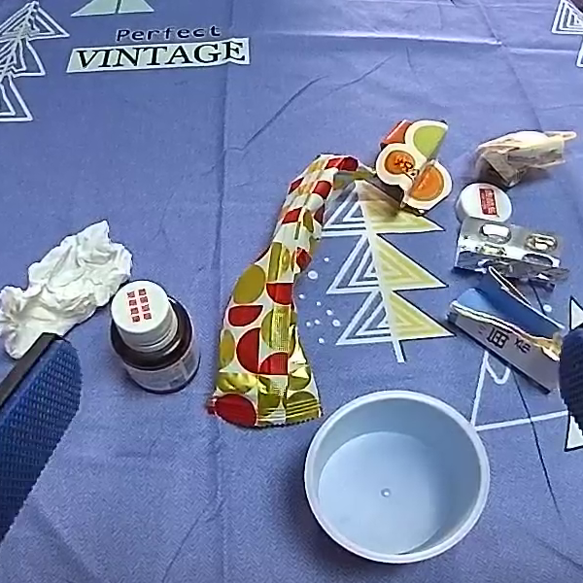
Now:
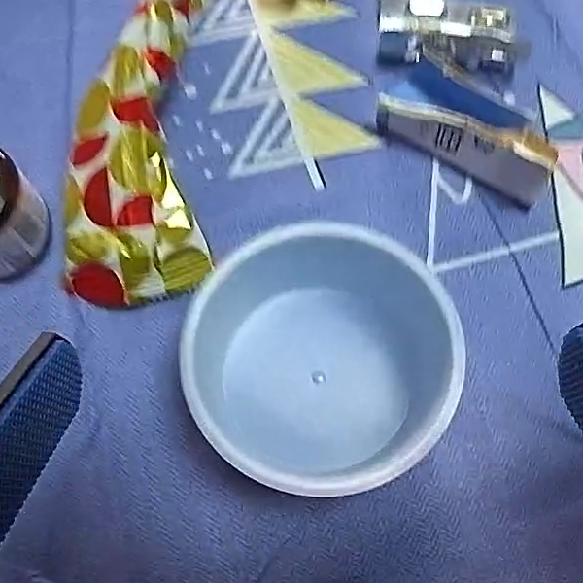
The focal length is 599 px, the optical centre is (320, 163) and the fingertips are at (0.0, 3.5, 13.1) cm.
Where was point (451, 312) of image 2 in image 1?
[483, 458]
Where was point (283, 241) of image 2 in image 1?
[376, 400]
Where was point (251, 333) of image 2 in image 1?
[342, 457]
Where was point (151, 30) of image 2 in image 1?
[299, 235]
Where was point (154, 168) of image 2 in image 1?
[290, 334]
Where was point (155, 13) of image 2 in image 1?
[303, 221]
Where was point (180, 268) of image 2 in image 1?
[299, 406]
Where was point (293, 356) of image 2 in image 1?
[370, 477]
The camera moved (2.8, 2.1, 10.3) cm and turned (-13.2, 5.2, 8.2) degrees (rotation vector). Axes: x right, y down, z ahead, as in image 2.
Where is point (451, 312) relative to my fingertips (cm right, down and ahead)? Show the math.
In image 1: (483, 458)
Lens distortion: too large to triangulate
Estimated depth ~ 18.4 cm
Right of the camera ~ 4.2 cm
Down from the camera ~ 4.8 cm
Offset = (right, down, depth) - fingertips = (4.2, 4.8, 18.4) - (0.0, 3.5, 13.1) = (4.2, 1.3, 5.3) cm
If I closed now, would that point be between the fingertips? no
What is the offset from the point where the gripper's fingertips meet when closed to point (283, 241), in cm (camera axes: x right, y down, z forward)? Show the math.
In image 1: (376, 400)
Lens distortion: too large to triangulate
Estimated depth ~ 19.5 cm
Right of the camera = (x - centre x) * depth / focal length = (283 - 320) * 19.5 / 599 = -1.2 cm
Down from the camera = (y - centre y) * depth / focal length = (241 - 163) * 19.5 / 599 = 2.5 cm
Offset = (right, down, depth) - fingertips = (-1.2, 2.5, 19.5) - (0.0, 3.5, 13.1) = (-1.2, -1.0, 6.4) cm
If I closed now, would that point be between the fingertips? no
